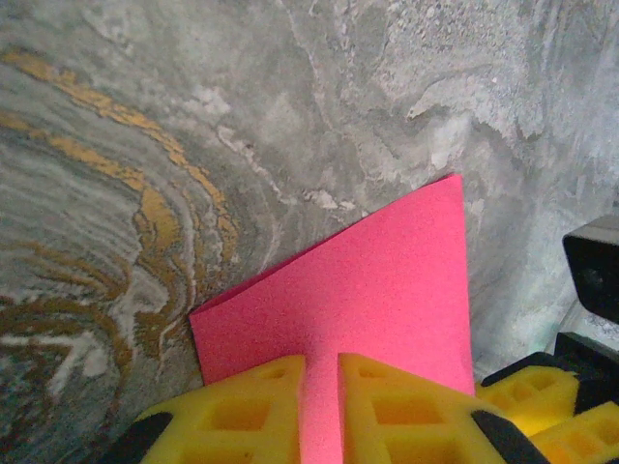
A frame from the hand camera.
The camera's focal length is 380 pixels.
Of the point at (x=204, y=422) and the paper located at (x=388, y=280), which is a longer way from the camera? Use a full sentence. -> Between the paper located at (x=388, y=280) and the point at (x=204, y=422), the one that lies farther from the camera is the paper located at (x=388, y=280).
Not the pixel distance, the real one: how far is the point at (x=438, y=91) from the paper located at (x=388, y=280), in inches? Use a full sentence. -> The distance of the point at (x=438, y=91) from the paper located at (x=388, y=280) is about 2.2 inches.
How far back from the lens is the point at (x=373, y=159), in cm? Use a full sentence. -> The z-distance from the camera to the point at (x=373, y=159) is 9.1 centimetres.
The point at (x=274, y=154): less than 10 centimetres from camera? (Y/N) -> Y
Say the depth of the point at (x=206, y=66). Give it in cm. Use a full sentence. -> The range from the camera to the point at (x=206, y=66) is 5.6 centimetres.
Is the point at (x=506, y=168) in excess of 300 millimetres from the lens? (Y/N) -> N
